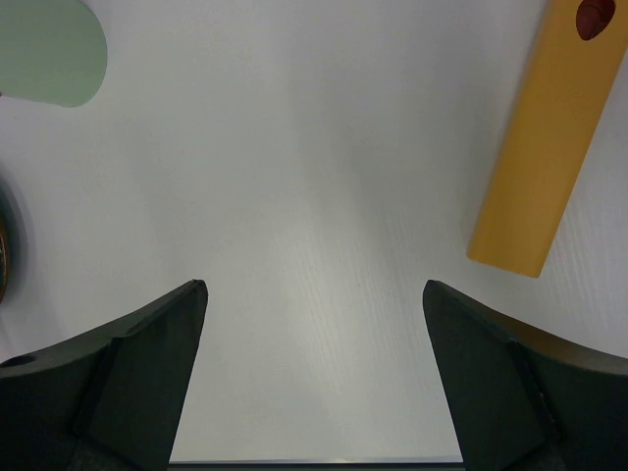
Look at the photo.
Estimate the camera's range to the spot at pixel <384, 125>. (Unit: cm) Round it. Leave out the unit.
31
If I'm looking through this camera, how far away is the spot at pixel <547, 276>? (Unit: cm) Round it. Leave out the unit.
29
how far is it the spot at pixel <542, 78> to the spot at pixel <547, 276>
(Unit: cm) Round it. Leave out the unit.
14
How much farther off is the spot at pixel <5, 183> than the spot at pixel <542, 78>? (Unit: cm) Round it. Leave out the unit.
20
Work out how far the spot at pixel <53, 159> is from the camera's viewpoint. (Unit: cm) Round it. Leave out the unit.
42
distance from camera to the spot at pixel <377, 26>? (Unit: cm) Round it. Leave out the unit.
30
Find the distance between the spot at pixel <311, 169> and the camera. (Unit: cm) Round it. Leave out the unit.
33
